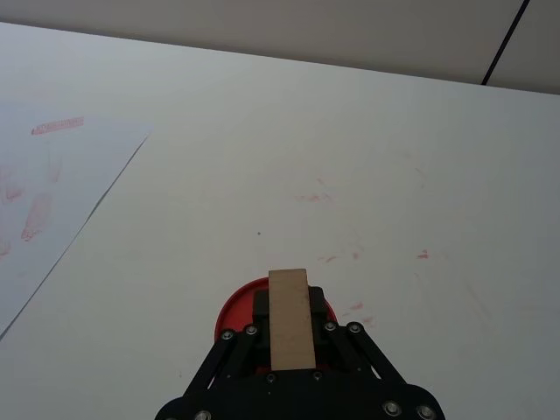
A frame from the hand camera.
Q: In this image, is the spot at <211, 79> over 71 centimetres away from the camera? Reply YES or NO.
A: NO
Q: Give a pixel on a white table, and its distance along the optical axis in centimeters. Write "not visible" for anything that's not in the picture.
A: <349, 200>, 25.3 centimetres
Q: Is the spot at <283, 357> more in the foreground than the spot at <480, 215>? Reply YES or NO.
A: YES
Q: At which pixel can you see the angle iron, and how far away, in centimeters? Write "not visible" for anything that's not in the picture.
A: not visible
